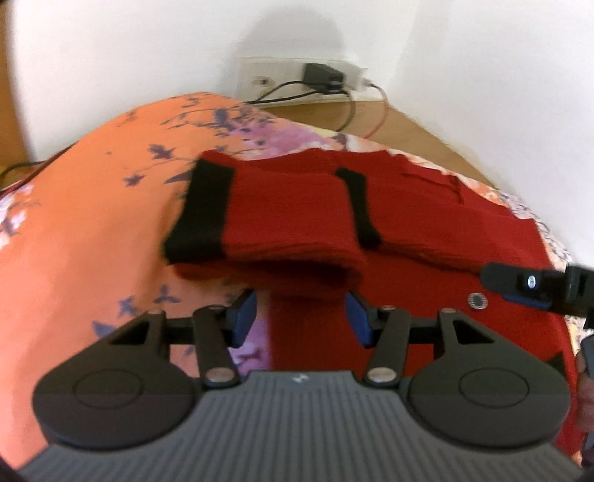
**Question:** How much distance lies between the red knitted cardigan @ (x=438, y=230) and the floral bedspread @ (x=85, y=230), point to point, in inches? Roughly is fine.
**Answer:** 15 inches

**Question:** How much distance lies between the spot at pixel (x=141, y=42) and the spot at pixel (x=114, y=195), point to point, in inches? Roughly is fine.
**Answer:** 8 inches

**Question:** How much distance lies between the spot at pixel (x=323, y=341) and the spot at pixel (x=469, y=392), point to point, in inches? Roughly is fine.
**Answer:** 6 inches

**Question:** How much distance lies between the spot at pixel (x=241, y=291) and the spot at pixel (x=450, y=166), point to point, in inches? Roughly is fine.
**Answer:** 19 inches

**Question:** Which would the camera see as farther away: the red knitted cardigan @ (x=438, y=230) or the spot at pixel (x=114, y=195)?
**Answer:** the red knitted cardigan @ (x=438, y=230)

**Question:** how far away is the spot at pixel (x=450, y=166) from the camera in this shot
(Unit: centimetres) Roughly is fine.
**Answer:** 50 centimetres

